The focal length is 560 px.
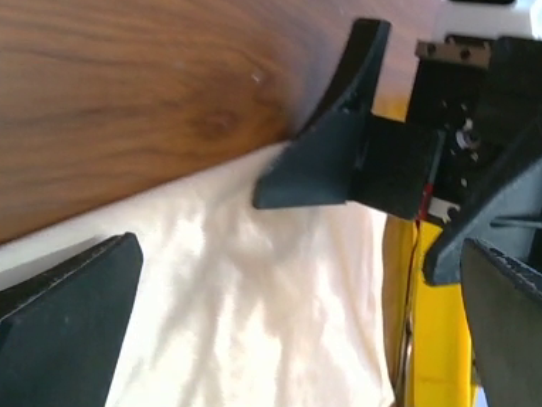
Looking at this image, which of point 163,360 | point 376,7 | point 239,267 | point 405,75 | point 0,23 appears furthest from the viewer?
point 405,75

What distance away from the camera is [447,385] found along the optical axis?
1.971 feet

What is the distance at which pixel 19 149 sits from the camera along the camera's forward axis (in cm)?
14.1

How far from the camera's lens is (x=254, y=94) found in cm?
24.9

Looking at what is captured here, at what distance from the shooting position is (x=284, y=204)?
264 millimetres

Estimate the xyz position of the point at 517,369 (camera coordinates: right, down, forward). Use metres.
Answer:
(0.047, 0.032, 0.104)

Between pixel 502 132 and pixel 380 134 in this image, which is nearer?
pixel 502 132

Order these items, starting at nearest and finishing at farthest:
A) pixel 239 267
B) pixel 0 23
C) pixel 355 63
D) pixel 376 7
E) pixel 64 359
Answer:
1. pixel 64 359
2. pixel 0 23
3. pixel 239 267
4. pixel 355 63
5. pixel 376 7

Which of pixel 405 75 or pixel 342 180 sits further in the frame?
pixel 405 75

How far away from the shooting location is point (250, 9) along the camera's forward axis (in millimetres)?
243

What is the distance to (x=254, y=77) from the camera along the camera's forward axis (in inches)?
9.78

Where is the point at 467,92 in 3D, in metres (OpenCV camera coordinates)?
(0.102, -0.058, 0.276)

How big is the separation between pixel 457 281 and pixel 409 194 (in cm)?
9.5

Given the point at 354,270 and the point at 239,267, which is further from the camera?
the point at 354,270

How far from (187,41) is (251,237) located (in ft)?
0.304

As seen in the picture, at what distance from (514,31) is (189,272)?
192 mm

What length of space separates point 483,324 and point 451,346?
502 millimetres

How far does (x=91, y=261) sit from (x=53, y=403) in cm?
2.9

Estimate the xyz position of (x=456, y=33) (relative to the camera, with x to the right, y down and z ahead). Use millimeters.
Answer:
(98, -90, 278)

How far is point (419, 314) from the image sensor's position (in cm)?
59.9

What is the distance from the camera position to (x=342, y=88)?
0.277m

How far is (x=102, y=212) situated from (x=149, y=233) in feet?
0.074

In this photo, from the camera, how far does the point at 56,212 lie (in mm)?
153
